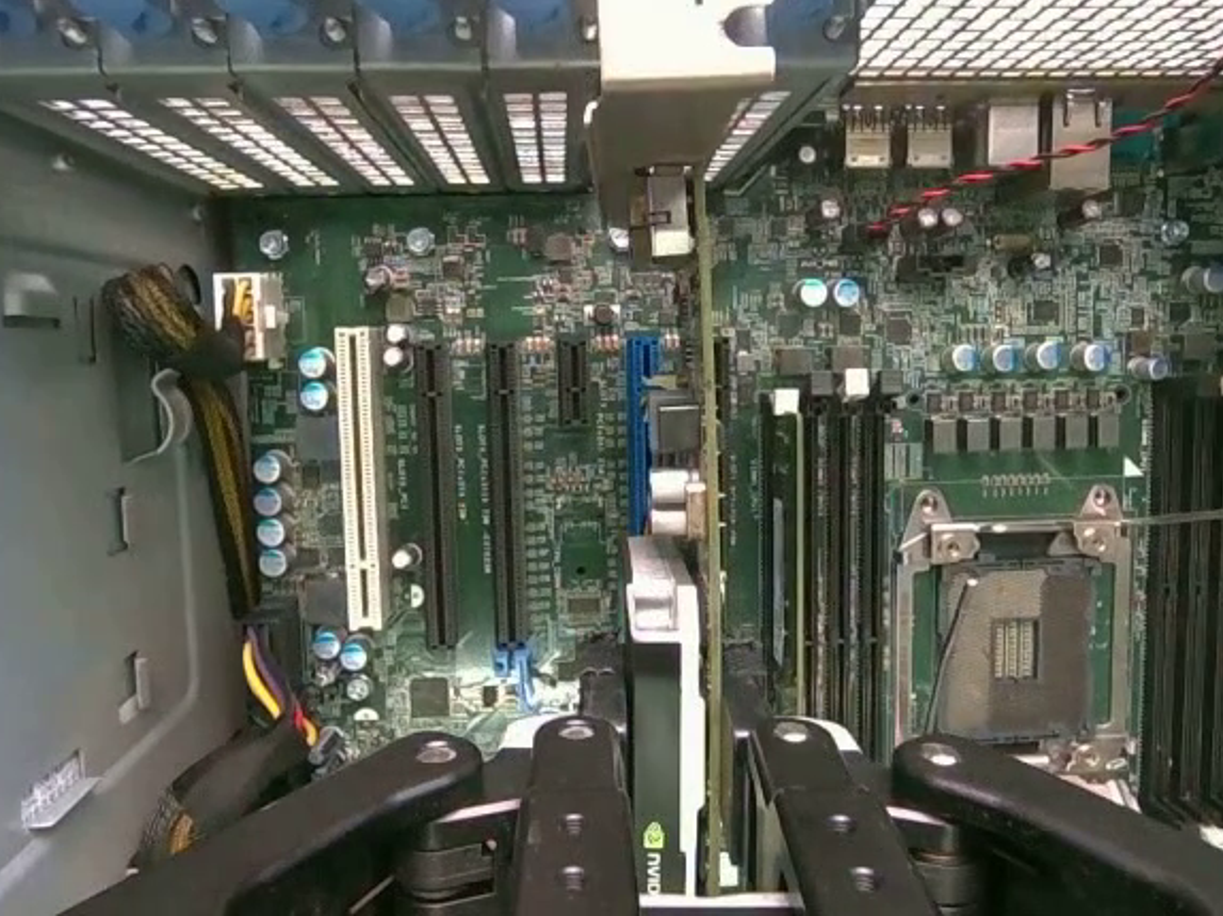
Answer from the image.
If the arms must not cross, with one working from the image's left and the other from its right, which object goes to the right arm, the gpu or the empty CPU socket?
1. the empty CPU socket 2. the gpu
1.
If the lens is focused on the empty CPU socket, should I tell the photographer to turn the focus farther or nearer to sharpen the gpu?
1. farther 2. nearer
2.
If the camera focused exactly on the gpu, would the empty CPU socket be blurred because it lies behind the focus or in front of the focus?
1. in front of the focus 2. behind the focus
2.
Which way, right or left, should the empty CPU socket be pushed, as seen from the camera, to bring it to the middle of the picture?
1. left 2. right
1.
